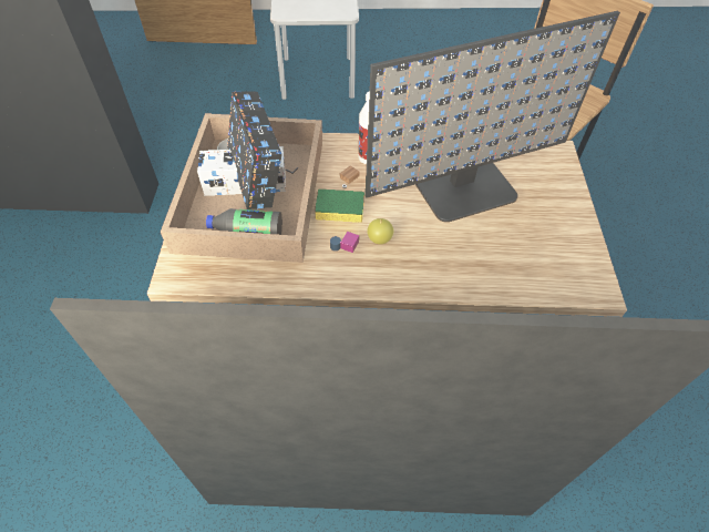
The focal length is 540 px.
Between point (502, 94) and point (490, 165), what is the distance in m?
0.271

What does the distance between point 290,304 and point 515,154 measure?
650 millimetres

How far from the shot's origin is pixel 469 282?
1.170 meters

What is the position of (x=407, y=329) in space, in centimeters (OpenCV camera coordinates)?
(8.0, 9.6, 81.5)

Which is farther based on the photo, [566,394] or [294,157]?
[294,157]

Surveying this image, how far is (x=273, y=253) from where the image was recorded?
117.5cm

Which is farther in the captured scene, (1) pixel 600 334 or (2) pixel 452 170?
(2) pixel 452 170

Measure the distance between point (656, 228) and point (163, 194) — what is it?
2299 millimetres

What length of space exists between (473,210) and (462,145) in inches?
6.40

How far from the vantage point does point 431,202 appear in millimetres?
1297

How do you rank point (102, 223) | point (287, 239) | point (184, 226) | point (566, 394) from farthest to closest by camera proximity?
point (102, 223)
point (184, 226)
point (287, 239)
point (566, 394)

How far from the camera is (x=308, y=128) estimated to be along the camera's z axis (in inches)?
54.33

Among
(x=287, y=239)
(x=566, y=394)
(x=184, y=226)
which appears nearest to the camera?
(x=566, y=394)

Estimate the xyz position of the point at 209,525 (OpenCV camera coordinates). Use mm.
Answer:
(-455, 818, 1698)

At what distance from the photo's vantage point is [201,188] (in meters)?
1.322

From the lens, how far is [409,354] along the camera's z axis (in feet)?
2.877

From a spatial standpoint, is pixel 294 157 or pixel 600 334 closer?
pixel 600 334

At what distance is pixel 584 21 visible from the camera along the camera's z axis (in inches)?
41.73

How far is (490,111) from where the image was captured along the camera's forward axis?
3.784 ft

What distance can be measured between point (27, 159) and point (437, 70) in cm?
194.0

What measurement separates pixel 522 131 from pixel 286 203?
577 millimetres

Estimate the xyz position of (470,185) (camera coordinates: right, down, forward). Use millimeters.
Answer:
(286, -199, 1333)

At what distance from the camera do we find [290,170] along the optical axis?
1367 mm
